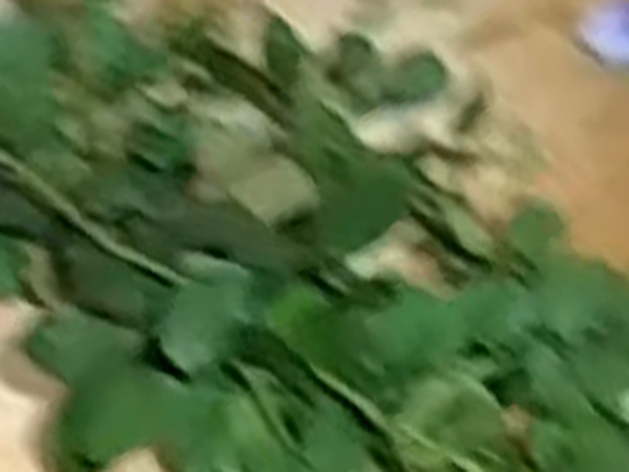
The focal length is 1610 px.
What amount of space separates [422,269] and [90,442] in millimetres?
232

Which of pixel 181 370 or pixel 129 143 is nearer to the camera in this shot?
pixel 181 370

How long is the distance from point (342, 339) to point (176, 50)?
0.340 m

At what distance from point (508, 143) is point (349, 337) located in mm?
261

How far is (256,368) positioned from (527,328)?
0.154m

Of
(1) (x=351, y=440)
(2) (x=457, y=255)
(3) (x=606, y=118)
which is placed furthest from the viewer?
(3) (x=606, y=118)

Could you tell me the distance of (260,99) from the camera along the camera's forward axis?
1.090m

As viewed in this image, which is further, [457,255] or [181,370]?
[457,255]

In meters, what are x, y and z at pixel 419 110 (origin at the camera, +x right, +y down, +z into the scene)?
(0.072, -0.085, 1.096)

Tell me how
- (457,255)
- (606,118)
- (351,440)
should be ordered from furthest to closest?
(606,118)
(457,255)
(351,440)

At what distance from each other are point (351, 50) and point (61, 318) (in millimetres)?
321

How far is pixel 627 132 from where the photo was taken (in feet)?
3.418

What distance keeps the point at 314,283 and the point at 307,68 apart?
203 mm

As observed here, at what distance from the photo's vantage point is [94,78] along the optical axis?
1087 millimetres

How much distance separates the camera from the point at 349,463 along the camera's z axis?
0.823m

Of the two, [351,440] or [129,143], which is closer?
[351,440]

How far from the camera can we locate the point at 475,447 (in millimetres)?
816

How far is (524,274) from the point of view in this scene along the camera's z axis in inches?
37.28

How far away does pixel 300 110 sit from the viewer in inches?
42.52

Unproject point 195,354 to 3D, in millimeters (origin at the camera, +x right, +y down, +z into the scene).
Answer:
(-62, 61, 844)

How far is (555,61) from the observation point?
1110mm

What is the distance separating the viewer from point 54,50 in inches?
42.91

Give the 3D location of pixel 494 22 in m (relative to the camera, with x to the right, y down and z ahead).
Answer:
(0.133, -0.158, 1.191)
